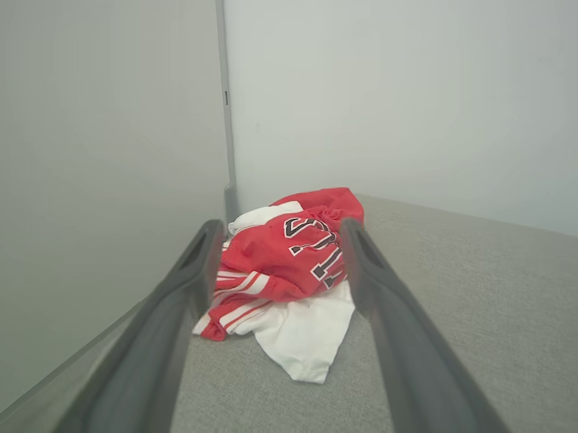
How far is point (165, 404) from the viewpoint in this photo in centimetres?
6.2

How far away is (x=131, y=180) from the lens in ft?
2.067

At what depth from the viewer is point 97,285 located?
622mm

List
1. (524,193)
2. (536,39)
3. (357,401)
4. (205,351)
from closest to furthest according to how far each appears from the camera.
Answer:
(357,401)
(205,351)
(536,39)
(524,193)

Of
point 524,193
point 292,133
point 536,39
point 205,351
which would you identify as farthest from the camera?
point 292,133

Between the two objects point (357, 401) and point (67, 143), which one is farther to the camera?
point (67, 143)

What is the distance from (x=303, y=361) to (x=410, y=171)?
55.8 centimetres

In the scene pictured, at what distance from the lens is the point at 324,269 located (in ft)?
0.933

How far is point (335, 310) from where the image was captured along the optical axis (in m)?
0.284

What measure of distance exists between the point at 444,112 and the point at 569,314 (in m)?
0.451

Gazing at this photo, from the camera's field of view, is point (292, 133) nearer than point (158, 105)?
No

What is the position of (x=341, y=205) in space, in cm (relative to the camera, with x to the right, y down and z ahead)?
(6.3, -1.3, 36.3)

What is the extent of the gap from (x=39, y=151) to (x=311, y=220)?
46.7cm

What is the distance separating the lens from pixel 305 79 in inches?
28.10

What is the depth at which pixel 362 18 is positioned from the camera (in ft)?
1.964

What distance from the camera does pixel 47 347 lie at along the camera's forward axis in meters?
0.554

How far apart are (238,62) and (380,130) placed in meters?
0.427

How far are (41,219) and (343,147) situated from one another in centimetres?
63.4

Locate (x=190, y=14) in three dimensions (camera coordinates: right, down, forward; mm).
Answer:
(-228, -466, 653)

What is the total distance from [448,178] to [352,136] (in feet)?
0.788

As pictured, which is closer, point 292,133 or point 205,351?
point 205,351

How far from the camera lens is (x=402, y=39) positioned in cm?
58.0

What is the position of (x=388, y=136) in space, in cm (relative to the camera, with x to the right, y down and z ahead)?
(22.8, -18.6, 67.2)
